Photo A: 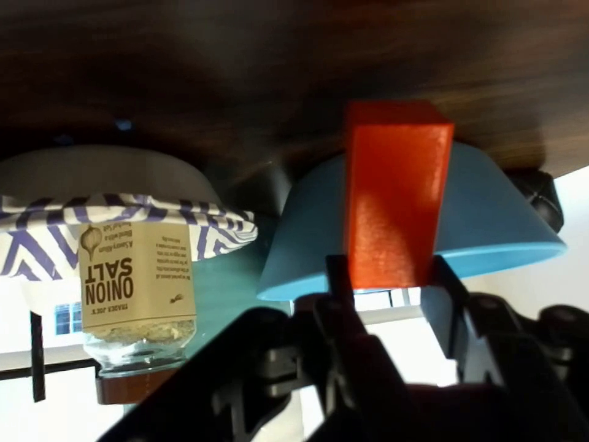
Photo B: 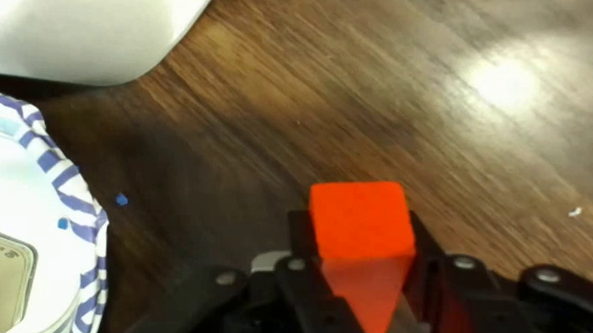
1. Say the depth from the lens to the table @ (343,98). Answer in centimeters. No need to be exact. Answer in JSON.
{"result_cm": 20}
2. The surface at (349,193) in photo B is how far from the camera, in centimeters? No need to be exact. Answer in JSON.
{"result_cm": 16}
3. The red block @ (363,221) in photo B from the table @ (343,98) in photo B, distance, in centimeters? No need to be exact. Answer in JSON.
{"result_cm": 7}
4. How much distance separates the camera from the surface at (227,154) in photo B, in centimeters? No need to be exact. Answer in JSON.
{"result_cm": 21}
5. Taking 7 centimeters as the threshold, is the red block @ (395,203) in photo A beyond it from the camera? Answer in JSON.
{"result": true}
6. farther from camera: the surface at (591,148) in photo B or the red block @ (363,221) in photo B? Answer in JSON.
{"result": "surface at (591,148) in photo B"}
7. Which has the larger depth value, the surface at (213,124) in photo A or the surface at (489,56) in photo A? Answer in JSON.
{"result": "surface at (213,124) in photo A"}
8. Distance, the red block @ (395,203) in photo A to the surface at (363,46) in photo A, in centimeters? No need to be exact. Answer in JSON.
{"result_cm": 5}
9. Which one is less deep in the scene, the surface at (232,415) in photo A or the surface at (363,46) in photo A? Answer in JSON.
{"result": "surface at (232,415) in photo A"}
